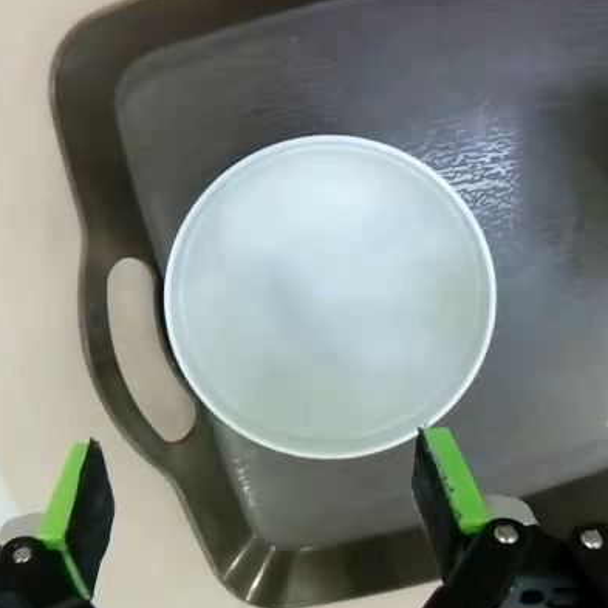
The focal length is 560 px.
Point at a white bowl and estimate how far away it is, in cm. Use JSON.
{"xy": [328, 296], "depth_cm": 22.2}
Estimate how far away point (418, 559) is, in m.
0.255
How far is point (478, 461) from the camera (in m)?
0.257
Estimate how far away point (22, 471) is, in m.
0.276
